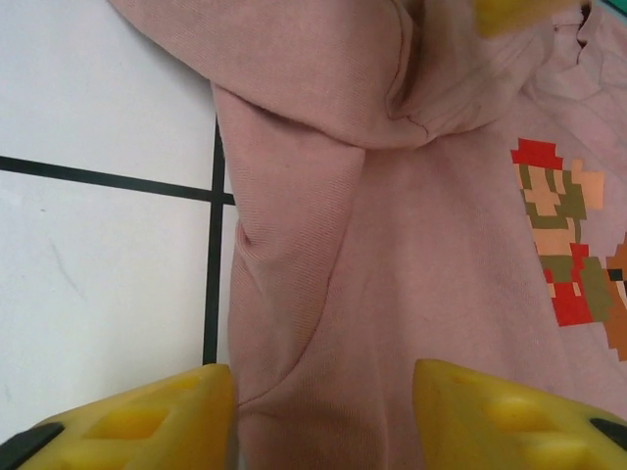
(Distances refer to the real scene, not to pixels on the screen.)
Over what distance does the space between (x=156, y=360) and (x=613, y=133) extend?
1.071ft

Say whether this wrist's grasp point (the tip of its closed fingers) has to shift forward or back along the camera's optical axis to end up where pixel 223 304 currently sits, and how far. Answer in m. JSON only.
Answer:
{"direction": "forward", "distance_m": 0.022}

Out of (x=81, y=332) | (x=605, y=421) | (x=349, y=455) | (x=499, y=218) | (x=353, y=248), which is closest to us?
(x=605, y=421)

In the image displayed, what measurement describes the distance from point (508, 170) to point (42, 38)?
0.202 meters

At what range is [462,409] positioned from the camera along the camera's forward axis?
0.215ft

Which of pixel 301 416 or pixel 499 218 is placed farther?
pixel 499 218

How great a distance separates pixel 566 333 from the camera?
185 millimetres

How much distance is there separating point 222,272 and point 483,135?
0.505 ft

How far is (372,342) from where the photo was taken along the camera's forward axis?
132 mm

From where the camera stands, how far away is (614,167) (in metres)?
0.259

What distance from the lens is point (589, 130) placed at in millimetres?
256

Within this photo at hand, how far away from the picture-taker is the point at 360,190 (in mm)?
148

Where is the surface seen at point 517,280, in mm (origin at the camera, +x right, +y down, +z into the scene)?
(95, 19, 179)

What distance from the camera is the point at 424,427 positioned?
85 mm

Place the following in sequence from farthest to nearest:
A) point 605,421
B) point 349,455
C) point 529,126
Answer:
1. point 529,126
2. point 349,455
3. point 605,421

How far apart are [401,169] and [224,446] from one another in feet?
0.398

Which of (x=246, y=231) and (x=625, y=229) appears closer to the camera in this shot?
(x=246, y=231)

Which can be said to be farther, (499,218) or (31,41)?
(499,218)

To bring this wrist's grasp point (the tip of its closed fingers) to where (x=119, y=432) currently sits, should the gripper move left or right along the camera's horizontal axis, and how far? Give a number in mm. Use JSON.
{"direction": "left", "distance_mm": 38}

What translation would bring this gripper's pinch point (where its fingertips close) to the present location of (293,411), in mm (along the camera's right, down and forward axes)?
(-8, 16, 20)

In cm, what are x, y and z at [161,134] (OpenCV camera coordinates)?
(-4.7, -3.3, 12.0)

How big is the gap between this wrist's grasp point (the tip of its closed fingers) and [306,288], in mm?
35

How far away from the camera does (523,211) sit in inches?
7.74

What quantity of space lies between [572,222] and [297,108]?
17.4 centimetres

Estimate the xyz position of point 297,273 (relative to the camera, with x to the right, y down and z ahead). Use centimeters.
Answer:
(-0.5, 1.1, 12.4)

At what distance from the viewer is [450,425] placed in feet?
0.227

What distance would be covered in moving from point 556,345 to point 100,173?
20.0 centimetres
